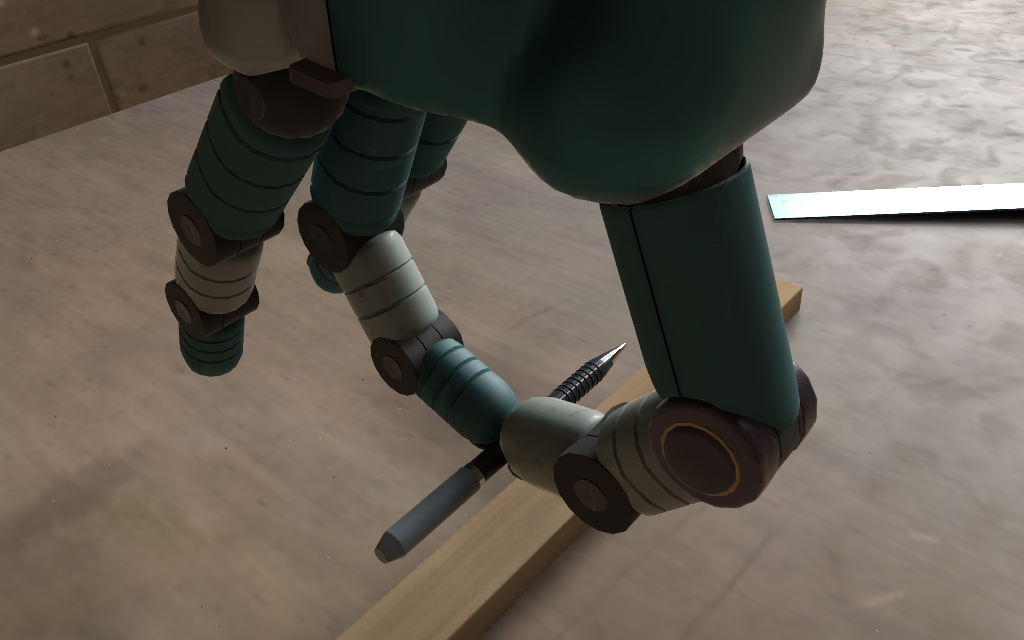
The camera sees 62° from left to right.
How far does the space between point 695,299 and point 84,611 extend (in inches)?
11.02

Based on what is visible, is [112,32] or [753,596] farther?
[112,32]

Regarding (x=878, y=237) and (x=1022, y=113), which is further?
(x=1022, y=113)

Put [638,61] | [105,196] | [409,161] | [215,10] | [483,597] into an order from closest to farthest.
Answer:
[638,61], [215,10], [409,161], [483,597], [105,196]

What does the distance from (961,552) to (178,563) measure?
0.316m

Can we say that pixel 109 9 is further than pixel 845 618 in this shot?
Yes

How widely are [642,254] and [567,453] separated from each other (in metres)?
0.089

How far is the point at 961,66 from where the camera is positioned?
770 mm

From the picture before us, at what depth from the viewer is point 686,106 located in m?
0.162

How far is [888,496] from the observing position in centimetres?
35.7

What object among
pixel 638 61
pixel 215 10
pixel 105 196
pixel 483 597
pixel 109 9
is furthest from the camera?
pixel 109 9

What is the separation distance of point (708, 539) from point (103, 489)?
274mm

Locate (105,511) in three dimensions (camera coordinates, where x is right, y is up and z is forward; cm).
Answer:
(-18.3, -8.6, 38.1)

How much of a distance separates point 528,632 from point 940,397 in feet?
0.764

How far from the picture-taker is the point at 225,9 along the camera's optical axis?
0.652ft

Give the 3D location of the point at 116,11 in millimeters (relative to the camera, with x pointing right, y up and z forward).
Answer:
(-659, 514, 1408)

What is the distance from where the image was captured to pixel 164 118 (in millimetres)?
800

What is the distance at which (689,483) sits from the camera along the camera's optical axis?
22.8cm

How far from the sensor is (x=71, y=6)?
1.353m

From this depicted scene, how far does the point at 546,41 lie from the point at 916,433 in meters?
0.304

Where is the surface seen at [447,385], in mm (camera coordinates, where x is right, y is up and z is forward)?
(-23, -24, 307)

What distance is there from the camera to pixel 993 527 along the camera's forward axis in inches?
13.37

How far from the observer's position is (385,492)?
37.9 centimetres
